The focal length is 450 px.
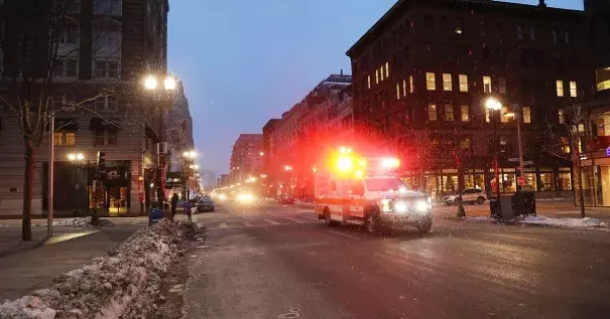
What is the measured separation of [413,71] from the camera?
49469 mm

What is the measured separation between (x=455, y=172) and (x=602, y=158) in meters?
21.8

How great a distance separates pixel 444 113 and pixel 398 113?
507cm

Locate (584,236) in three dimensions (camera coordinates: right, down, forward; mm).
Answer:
(9560, 2657, 15547)

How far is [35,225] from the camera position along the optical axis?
25281mm

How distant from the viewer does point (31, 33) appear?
17844 millimetres

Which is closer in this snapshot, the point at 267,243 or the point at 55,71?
the point at 267,243

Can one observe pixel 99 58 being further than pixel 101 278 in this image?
Yes

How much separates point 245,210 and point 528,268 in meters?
38.1

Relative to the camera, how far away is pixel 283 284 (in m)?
9.03

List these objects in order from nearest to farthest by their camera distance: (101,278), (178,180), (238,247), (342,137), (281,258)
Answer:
(101,278), (281,258), (238,247), (178,180), (342,137)

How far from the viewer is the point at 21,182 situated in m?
39.7

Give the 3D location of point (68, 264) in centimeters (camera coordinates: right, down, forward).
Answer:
(-577, 255, 1106)

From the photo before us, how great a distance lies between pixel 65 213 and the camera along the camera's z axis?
38719 millimetres

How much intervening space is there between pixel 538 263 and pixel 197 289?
7.50 metres

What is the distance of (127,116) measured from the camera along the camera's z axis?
40469 mm

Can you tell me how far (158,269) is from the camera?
9961 millimetres

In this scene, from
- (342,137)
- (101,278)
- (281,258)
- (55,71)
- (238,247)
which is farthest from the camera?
(342,137)

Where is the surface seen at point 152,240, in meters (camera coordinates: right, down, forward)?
(-4.35, 2.30, 12.98)

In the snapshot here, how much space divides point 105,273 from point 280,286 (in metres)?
3.26

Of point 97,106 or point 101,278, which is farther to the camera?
point 97,106

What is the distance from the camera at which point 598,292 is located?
24.3 feet

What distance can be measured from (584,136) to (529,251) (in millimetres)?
23301
